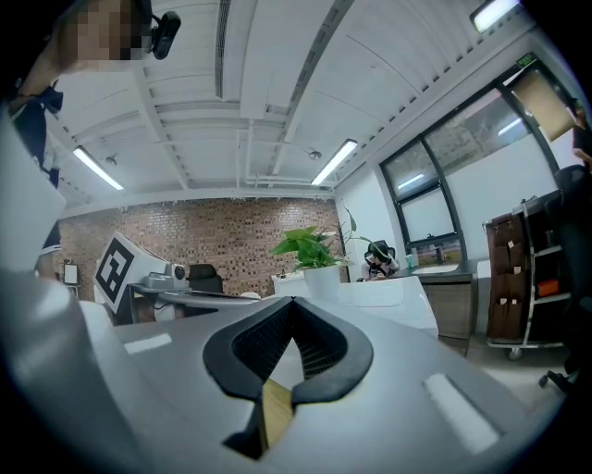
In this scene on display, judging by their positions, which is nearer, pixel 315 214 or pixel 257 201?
pixel 257 201

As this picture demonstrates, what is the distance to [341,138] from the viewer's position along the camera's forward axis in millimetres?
2106

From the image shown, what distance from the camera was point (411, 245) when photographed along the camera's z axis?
201.8 centimetres

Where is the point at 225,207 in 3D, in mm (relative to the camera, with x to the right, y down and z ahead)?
(-1428, -488, 2644)

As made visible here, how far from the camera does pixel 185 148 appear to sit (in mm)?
1704

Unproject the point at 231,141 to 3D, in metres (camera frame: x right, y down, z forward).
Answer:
(-0.991, -1.406, 1.839)

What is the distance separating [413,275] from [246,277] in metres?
2.48

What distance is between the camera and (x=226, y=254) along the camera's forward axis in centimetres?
243.8

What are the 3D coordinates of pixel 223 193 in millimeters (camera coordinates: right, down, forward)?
(-1481, -778, 2633)

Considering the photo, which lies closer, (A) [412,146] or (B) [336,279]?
(B) [336,279]

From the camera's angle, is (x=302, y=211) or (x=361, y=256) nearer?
(x=361, y=256)

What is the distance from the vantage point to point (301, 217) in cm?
313.5

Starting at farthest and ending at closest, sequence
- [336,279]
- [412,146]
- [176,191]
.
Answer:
[176,191], [412,146], [336,279]

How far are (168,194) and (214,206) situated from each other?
104.6cm

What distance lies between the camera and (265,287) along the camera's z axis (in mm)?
2513

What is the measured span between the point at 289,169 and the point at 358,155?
1.46 metres

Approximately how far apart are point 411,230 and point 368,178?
126.1 centimetres

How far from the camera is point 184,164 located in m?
2.01

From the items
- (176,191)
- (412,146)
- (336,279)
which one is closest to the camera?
(336,279)

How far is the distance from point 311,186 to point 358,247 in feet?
6.01

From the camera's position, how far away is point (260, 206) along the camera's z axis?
2.90 meters

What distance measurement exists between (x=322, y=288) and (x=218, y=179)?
318.5 cm

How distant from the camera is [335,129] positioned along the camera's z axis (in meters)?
1.90
